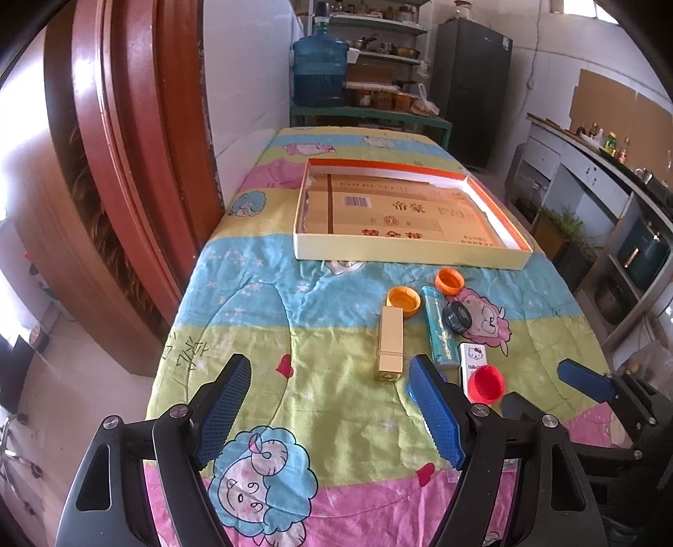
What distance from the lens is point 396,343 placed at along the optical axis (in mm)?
187

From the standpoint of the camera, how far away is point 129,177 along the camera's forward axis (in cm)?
20.1

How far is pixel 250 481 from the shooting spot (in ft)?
0.427

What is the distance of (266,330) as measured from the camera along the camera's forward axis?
0.693ft

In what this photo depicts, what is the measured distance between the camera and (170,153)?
208 mm

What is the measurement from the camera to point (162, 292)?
348 millimetres

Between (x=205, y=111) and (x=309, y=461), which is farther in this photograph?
(x=205, y=111)

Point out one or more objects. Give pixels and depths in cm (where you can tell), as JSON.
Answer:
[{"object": "red cap", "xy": [486, 383], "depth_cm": 16.3}, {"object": "blue water jug", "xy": [319, 69]}, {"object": "gold box", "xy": [390, 341], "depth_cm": 18.8}, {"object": "counter", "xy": [610, 176]}, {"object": "teal box", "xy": [437, 325], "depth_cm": 20.2}, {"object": "black round tin", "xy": [456, 316], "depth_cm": 20.1}]

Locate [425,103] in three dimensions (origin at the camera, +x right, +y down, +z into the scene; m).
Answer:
(0.458, -0.911, 0.979)

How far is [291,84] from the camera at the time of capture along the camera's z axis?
0.940 metres

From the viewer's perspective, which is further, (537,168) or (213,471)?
(537,168)

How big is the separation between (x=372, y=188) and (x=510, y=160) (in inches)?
92.34

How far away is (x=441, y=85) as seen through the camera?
1.567 metres

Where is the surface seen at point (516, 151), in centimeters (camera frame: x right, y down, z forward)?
(139.2, -103.3, 138.1)

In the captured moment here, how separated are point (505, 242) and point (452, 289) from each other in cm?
15.1

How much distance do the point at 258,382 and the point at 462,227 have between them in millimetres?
304

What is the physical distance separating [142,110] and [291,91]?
1100 mm

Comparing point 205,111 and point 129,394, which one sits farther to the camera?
point 129,394
